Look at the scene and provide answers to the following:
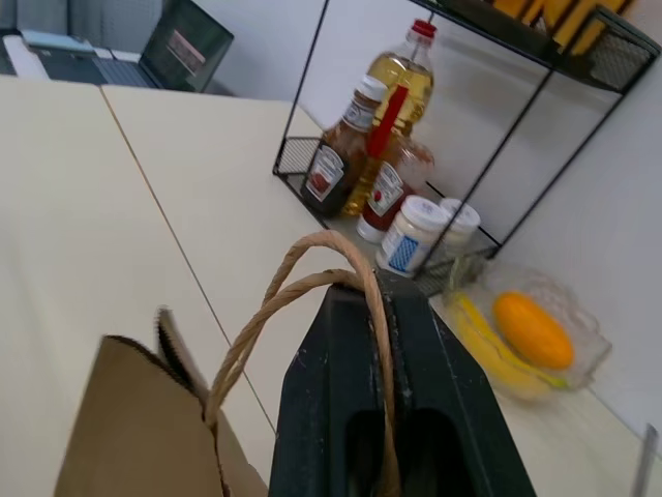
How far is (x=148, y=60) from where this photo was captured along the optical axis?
3.751ft

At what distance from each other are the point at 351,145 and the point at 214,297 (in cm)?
26.2

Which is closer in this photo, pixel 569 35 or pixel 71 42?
pixel 569 35

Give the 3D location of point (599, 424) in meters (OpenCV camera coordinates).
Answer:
(0.319, 0.204, 0.468)

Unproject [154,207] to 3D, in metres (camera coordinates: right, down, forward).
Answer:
(-0.203, -0.048, 0.484)

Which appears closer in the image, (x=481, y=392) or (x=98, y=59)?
(x=481, y=392)

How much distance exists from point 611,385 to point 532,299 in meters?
0.13

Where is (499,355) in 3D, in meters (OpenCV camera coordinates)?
(0.184, 0.114, 0.430)

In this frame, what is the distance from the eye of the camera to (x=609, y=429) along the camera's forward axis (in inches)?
18.40

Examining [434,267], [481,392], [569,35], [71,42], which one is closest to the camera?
[481,392]

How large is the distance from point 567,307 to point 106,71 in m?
1.18

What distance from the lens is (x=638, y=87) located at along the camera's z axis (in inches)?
17.45

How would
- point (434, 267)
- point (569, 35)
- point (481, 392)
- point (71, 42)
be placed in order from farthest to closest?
point (71, 42) → point (434, 267) → point (569, 35) → point (481, 392)

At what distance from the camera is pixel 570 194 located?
19.75 inches

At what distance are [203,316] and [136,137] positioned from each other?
1.116 feet

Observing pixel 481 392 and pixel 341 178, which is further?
pixel 341 178

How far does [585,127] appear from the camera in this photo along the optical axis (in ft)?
1.57

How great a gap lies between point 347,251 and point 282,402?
3.6 cm

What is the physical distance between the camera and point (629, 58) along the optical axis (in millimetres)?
408

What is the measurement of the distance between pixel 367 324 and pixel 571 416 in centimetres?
50.8

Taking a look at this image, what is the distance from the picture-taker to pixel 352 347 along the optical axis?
0.216 feet

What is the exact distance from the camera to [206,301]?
0.40 m

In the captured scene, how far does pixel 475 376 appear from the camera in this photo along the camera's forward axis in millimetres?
64
